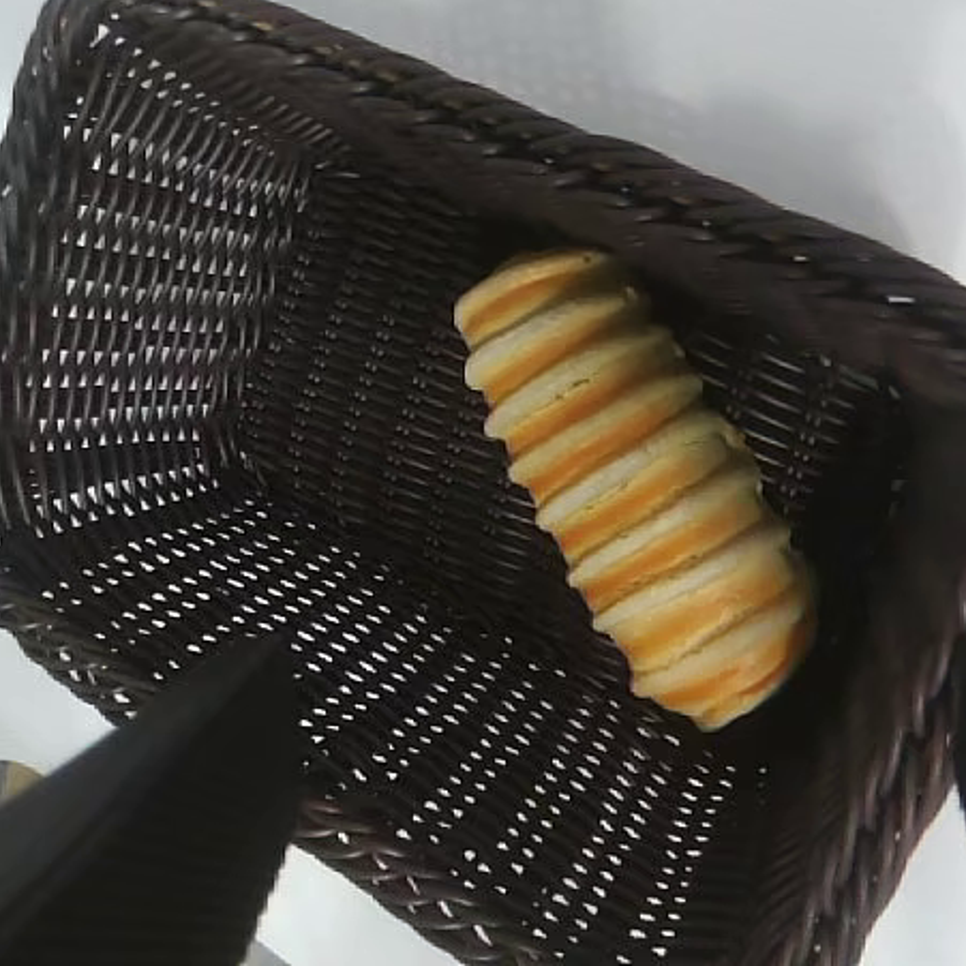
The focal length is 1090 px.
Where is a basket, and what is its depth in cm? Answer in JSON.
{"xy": [210, 440], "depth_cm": 39.7}
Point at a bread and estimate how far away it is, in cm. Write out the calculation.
Location: (645, 485)
Opposite edges: (514, 259), (763, 701)
Apparent size = sqrt((763 - 514)**2 + (701 - 259)**2) = 507 px
Real size ~ 14.5 cm
Distance from the camera = focal length * real size / apparent size = 1090 * 14.5 / 507 = 31.2 cm
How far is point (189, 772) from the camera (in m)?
0.094
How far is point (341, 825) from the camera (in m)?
0.285
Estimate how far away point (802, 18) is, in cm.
34.2
